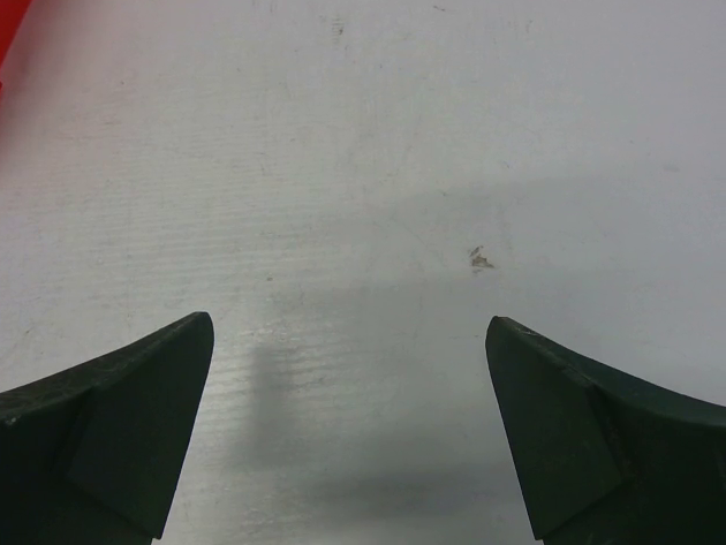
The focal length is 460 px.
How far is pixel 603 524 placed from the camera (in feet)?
0.27

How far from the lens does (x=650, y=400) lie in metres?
0.08

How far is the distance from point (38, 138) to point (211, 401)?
0.15 meters

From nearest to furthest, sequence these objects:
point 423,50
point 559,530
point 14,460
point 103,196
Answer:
point 14,460
point 559,530
point 103,196
point 423,50

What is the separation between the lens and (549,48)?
8.85 inches

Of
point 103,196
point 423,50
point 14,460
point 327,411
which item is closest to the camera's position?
point 14,460

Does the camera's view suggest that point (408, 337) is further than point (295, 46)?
No

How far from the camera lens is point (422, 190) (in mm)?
202

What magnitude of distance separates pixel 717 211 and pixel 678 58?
8.3 cm

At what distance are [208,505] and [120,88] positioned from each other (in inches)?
7.77

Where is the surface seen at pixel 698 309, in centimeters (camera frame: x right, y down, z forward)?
(13.7, 1.5, 18.4)

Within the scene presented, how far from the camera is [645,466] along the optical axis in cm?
7.0

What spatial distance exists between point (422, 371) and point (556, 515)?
0.269 feet

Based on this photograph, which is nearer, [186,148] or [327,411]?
[327,411]

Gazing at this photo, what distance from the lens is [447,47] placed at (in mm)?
226

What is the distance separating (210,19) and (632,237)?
0.23m

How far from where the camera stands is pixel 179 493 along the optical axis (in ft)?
0.55

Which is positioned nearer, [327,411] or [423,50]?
[327,411]

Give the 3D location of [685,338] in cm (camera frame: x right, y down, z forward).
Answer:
(12.9, 2.6, 18.1)

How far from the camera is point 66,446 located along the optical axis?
74mm

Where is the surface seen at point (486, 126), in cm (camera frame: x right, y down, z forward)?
(5.8, -6.9, 21.2)

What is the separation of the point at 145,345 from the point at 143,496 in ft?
0.11

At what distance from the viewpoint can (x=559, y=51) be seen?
224 millimetres
